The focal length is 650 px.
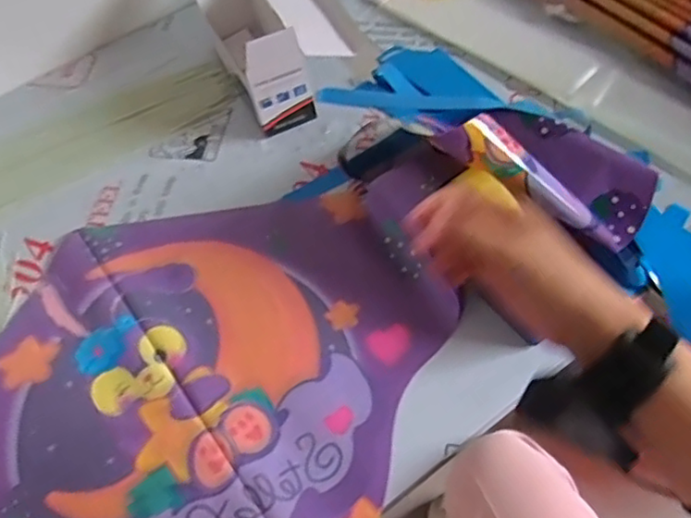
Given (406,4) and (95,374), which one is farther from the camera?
(406,4)

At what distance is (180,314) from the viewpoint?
764 millimetres

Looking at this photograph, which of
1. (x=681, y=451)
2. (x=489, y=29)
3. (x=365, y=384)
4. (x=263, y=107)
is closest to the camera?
(x=681, y=451)

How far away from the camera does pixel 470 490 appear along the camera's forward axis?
0.57 meters

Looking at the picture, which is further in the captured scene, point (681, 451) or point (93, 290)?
point (93, 290)

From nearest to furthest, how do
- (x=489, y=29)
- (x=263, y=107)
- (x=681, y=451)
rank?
(x=681, y=451), (x=263, y=107), (x=489, y=29)

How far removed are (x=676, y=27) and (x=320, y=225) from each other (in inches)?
22.10

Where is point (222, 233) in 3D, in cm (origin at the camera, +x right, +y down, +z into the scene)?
(-14.7, -3.0, 82.8)

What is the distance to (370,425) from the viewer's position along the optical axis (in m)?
0.66

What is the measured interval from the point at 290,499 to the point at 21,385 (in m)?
0.33

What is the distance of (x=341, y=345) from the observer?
71.7 cm

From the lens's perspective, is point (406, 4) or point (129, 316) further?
point (406, 4)

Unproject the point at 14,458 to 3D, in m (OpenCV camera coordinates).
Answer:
(-0.329, 0.202, 0.707)

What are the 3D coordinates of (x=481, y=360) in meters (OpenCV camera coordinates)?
(0.147, 0.110, 0.690)

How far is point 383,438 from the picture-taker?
0.66m

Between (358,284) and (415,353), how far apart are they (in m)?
0.11

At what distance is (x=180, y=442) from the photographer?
0.68 m

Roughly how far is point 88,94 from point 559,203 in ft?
2.30

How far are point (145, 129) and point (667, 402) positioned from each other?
2.649ft

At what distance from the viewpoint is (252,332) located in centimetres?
73.5

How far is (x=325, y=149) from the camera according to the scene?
864mm

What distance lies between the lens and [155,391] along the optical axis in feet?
2.36

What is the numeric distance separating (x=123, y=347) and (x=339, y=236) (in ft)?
0.88
